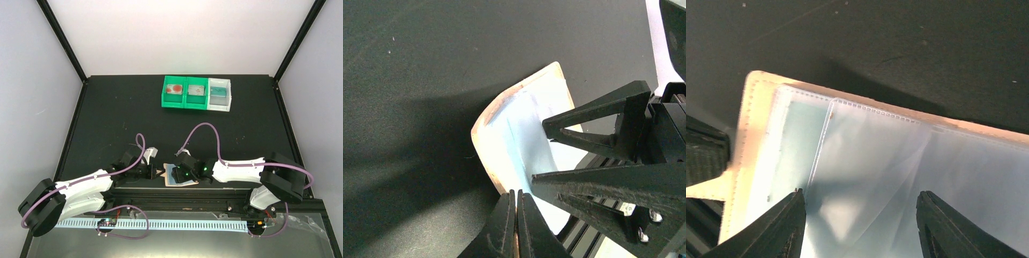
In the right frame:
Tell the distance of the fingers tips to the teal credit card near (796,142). 41 millimetres
